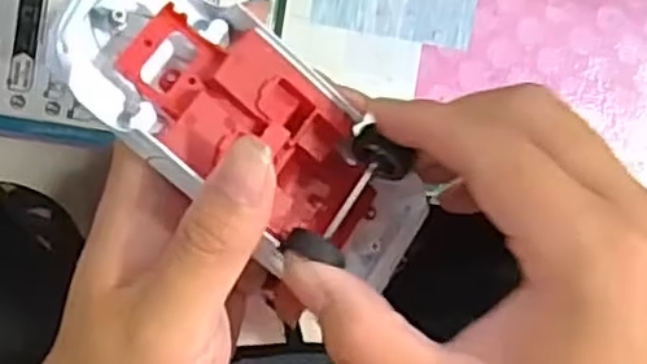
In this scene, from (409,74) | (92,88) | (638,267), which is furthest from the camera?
(409,74)

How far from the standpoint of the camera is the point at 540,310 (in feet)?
0.71

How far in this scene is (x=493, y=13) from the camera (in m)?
0.36

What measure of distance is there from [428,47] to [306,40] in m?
0.05

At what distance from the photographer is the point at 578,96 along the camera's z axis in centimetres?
36.7

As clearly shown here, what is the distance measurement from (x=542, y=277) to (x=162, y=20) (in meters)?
0.13

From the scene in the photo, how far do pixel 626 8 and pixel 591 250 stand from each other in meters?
0.19

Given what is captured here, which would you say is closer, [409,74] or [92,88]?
[92,88]

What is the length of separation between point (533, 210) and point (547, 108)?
0.04 meters

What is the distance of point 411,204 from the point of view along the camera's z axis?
11.17 inches

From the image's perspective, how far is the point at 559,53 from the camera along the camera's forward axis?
36.5 centimetres

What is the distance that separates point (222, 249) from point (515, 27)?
0.19 meters

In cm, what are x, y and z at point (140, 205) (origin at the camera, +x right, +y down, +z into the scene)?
(-5.5, 0.7, 24.8)

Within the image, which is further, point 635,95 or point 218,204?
point 635,95

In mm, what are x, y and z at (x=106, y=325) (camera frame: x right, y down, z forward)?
(-62, 42, 236)

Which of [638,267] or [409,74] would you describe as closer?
[638,267]

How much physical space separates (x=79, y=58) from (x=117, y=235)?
54 mm

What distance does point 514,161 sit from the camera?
22.2 cm

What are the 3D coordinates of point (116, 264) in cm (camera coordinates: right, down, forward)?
(-6.2, 2.5, 24.3)

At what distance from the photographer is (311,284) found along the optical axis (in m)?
0.24

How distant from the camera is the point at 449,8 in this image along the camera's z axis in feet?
1.17

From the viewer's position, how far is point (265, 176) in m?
0.23

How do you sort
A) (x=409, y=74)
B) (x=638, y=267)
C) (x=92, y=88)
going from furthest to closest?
(x=409, y=74) → (x=92, y=88) → (x=638, y=267)
